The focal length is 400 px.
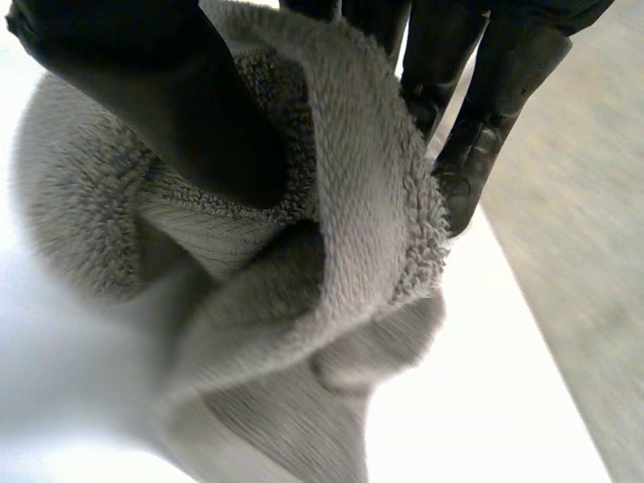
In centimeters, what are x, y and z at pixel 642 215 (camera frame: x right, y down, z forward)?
(49.5, -3.4, 59.9)

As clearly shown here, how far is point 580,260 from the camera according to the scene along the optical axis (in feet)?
2.099

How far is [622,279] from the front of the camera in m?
0.594

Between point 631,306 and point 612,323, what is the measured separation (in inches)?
1.41

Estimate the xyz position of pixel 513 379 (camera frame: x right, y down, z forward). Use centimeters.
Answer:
(27.8, 20.2, 56.0)

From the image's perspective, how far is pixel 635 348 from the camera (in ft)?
1.835

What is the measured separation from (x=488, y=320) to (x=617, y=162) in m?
0.341

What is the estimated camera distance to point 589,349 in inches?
23.47

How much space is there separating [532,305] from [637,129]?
13.03 inches

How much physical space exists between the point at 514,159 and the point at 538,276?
0.237 meters

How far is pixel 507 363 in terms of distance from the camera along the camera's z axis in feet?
1.881

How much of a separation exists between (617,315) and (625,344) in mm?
42

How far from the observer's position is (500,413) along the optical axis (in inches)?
21.05

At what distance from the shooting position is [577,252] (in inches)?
25.45

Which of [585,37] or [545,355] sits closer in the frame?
[545,355]

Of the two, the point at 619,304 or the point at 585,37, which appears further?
the point at 585,37

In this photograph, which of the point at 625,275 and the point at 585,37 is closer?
the point at 625,275

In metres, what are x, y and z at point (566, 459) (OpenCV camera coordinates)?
(0.319, 0.285, 0.505)

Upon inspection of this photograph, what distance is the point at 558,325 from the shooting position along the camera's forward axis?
0.634 meters

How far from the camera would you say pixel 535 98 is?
773 mm

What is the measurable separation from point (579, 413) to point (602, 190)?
353 mm
